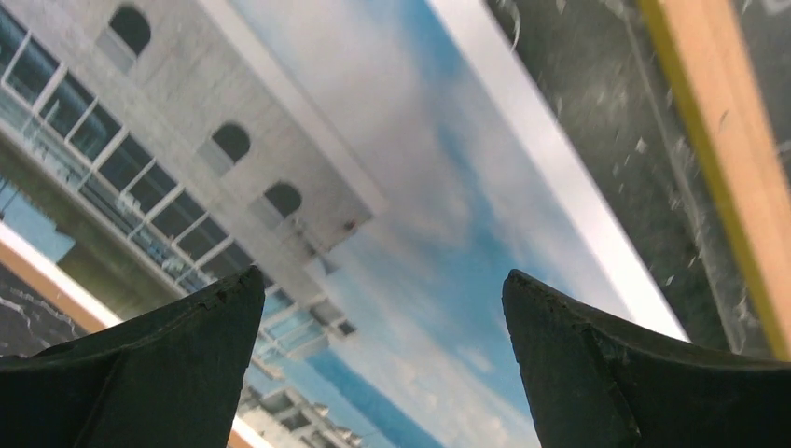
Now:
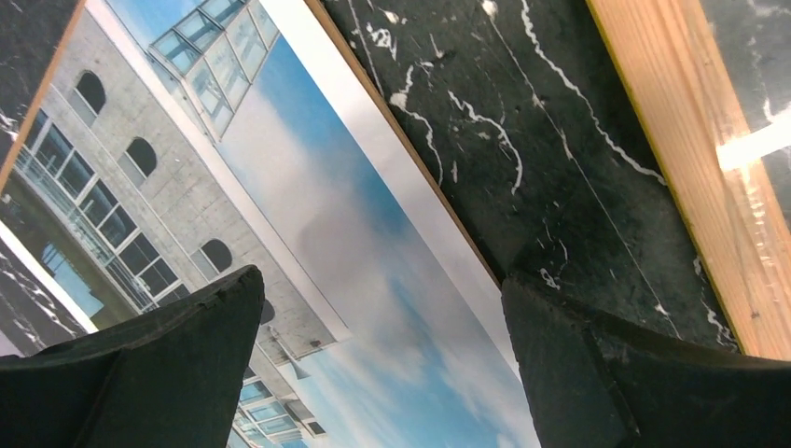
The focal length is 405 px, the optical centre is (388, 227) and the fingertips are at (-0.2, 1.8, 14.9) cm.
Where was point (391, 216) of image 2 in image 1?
[444, 53]
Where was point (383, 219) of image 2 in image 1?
[436, 59]
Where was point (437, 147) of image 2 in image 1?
out of view
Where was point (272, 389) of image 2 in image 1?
[296, 295]
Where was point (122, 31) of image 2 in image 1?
out of view
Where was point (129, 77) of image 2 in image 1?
out of view
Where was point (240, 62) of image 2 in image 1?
out of view
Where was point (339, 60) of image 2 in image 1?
out of view
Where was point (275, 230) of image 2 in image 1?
[306, 92]
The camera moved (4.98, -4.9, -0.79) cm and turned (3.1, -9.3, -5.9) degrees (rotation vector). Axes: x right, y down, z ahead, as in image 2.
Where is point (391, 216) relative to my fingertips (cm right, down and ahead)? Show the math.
Match in image 1: (444, 53)
Lens distortion: small
With the camera's turn undone = (444, 53) rotated by (-3.1, 9.3, 5.9) degrees = (528, 82)
Disparity in x = 528 − 391 = 137 px
Pixels from centre = 528 − 388 = 140 px
Depth = (focal length × move right − pixels from centre × move ahead) / disparity = (405 × 4.98 − 140 × (-0.79)) / 137 = (2016.9 − (-110.6)) / 137 = 2127.5 / 137 = 15.5 cm
Right of the camera = (x − centre x) × depth / focal length = (391 − 388) × 15.5 / 405 = 0.1 cm
Down from the camera = (y − centre y) × depth / focal length = (216 − 227) × 15.5 / 405 = -0.4 cm
Offset = (right, down, depth) − fingertips = (0.1, -0.4, 15.5) − (-0.2, 1.8, 14.9) = (0.3, -2.2, 0.6) cm
Between the fingers? no
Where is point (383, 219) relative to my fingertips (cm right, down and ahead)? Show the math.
Match in image 1: (436, 59)
Lens distortion: small
With the camera's turn undone = (436, 59) rotated by (-3.1, 9.3, 5.9) degrees = (519, 88)
Disparity in x = 519 − 383 = 136 px
Pixels from centre = 519 − 388 = 131 px
Depth = (focal length × move right − pixels from centre × move ahead) / disparity = (405 × 4.98 − 131 × (-0.79)) / 136 = (2016.9 − (-103.49)) / 136 = 2120.39 / 136 = 15.6 cm
Right of the camera = (x − centre x) × depth / focal length = (383 − 388) × 15.6 / 405 = -0.2 cm
Down from the camera = (y − centre y) × depth / focal length = (219 − 227) × 15.6 / 405 = -0.3 cm
Offset = (right, down, depth) − fingertips = (-0.2, -0.3, 15.6) − (-0.2, 1.8, 14.9) = (0.0, -2.1, 0.7) cm
Between the fingers? no
